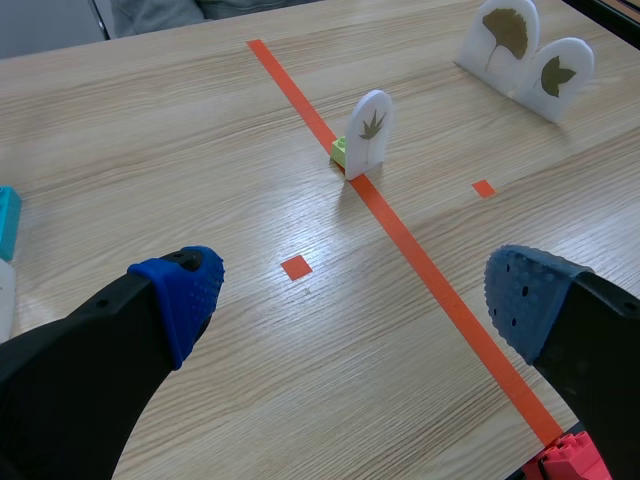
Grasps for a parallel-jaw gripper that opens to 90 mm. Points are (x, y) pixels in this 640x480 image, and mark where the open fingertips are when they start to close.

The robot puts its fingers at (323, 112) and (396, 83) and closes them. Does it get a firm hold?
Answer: No

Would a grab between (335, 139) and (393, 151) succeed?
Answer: No

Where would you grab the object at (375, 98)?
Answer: [[331, 143], [404, 106]]

